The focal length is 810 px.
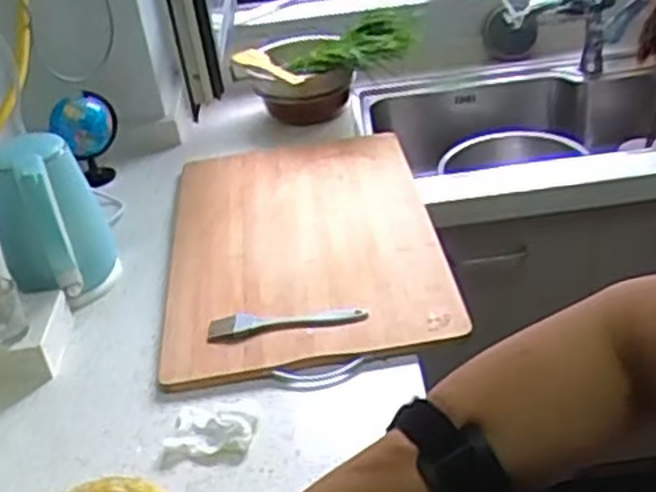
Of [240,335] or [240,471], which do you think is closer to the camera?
[240,471]

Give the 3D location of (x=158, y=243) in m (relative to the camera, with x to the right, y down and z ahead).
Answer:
(-0.268, -0.004, 1.291)

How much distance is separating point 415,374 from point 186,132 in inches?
29.76

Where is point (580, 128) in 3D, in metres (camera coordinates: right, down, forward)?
(0.546, -0.253, 1.736)

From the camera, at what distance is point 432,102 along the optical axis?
5.651 ft

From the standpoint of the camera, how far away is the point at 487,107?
5.845 feet

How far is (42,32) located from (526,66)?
98.5cm

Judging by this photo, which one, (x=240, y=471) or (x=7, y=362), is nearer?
(x=240, y=471)

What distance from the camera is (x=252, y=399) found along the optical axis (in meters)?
0.96

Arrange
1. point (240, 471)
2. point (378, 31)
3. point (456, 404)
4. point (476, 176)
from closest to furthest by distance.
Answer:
1. point (456, 404)
2. point (240, 471)
3. point (476, 176)
4. point (378, 31)

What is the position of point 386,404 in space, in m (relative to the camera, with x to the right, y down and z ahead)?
(0.070, 0.192, 0.982)

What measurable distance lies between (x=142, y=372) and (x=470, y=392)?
0.70 m

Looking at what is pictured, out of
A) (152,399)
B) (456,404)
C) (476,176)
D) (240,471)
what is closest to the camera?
(456,404)

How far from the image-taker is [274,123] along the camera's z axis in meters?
1.58

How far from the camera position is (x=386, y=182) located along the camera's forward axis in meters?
1.34

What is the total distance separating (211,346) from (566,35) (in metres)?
1.05

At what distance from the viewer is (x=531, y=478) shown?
41.2 cm

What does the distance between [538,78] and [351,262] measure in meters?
0.85

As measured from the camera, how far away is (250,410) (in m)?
0.94

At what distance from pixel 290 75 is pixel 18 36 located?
0.47 metres

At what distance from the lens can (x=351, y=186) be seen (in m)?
1.32

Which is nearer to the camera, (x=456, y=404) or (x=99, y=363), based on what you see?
(x=456, y=404)

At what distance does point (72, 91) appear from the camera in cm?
138.8
